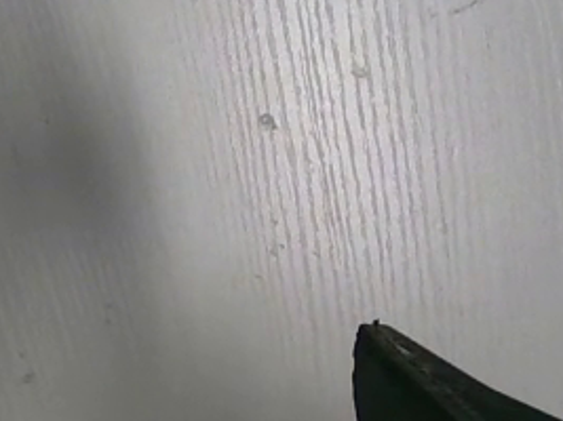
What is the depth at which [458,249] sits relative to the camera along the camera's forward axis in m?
0.262

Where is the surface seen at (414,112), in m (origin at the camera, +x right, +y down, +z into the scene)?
(0.037, -0.028, 0.247)

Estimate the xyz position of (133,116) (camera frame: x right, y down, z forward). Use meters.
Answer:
(-0.041, -0.026, 0.228)

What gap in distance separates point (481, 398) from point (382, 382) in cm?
2.5

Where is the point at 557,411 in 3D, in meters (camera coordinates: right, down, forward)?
(0.090, 0.067, 0.286)

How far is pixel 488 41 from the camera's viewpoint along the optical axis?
0.247 metres

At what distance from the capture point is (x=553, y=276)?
0.892 feet

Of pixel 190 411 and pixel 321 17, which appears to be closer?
pixel 321 17

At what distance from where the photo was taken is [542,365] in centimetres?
28.0

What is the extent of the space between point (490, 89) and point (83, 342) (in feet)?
0.457

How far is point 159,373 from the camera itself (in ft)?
0.821

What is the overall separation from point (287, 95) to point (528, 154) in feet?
0.247

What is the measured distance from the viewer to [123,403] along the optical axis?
9.85 inches

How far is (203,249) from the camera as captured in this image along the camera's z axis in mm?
243

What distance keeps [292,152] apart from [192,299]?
0.172 feet

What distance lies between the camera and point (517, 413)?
10.4 cm

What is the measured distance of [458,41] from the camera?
0.245m

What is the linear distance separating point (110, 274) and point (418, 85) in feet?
0.339

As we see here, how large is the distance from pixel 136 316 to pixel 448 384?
5.72 inches
